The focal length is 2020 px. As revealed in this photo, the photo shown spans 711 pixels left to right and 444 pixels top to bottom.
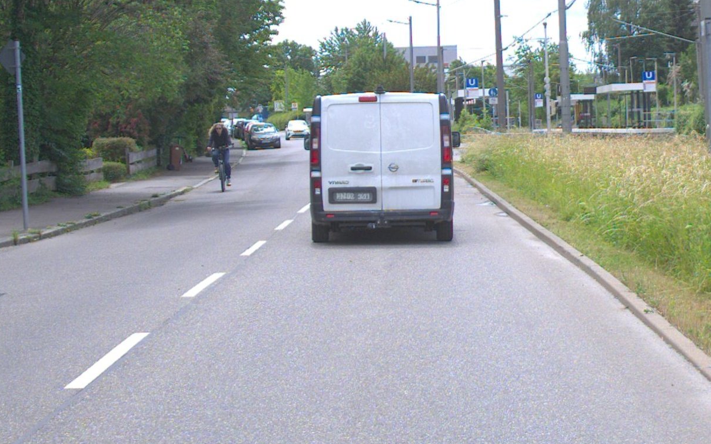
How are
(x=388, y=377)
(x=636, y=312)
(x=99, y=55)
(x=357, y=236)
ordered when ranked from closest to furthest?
(x=388, y=377) → (x=636, y=312) → (x=357, y=236) → (x=99, y=55)

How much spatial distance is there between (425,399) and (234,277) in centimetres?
839

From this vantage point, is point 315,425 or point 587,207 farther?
point 587,207

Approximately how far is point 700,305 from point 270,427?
19.0 ft

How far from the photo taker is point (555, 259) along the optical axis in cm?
2189

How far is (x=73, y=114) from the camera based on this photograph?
4397cm

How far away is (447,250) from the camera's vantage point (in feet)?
78.1

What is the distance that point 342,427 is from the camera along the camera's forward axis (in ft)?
33.3

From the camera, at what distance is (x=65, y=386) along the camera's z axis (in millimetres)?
11883

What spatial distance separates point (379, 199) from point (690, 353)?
12.2 m

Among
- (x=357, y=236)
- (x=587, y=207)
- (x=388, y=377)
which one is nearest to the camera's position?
(x=388, y=377)

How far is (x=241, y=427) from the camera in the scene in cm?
1023

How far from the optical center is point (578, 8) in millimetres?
67784

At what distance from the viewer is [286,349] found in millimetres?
13624

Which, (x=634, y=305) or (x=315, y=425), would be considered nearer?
(x=315, y=425)

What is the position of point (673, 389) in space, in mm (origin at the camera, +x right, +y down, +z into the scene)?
(1793, 939, 11367)

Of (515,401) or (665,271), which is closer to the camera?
(515,401)

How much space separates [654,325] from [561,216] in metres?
15.0

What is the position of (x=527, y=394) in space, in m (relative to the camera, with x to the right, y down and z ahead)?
(0.96, 0.96, 11.24)

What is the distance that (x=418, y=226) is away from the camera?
2580 cm

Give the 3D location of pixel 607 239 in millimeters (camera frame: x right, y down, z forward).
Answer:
(2943, 205, 23528)

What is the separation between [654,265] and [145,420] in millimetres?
10071

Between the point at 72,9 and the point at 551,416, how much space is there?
34.8m
